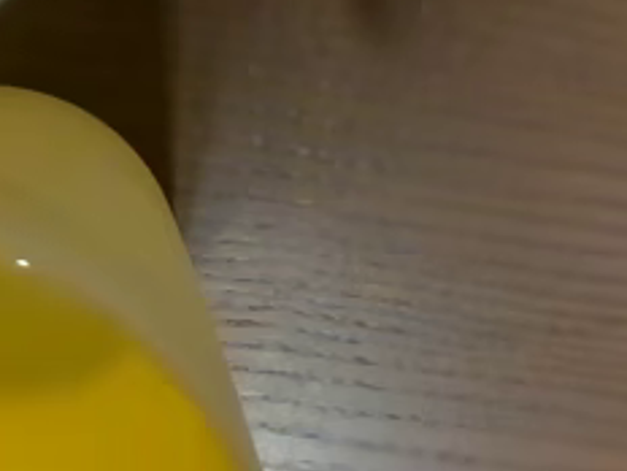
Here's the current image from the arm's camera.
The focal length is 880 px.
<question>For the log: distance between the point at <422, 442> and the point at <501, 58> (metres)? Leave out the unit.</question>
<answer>0.074</answer>
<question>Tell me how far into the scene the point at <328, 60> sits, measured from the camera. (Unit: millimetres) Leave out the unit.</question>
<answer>143</answer>
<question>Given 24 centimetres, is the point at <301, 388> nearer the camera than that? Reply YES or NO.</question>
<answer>YES</answer>
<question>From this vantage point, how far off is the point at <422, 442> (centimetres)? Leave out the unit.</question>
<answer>17.1</answer>
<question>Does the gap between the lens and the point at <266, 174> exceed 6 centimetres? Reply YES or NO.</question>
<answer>YES</answer>
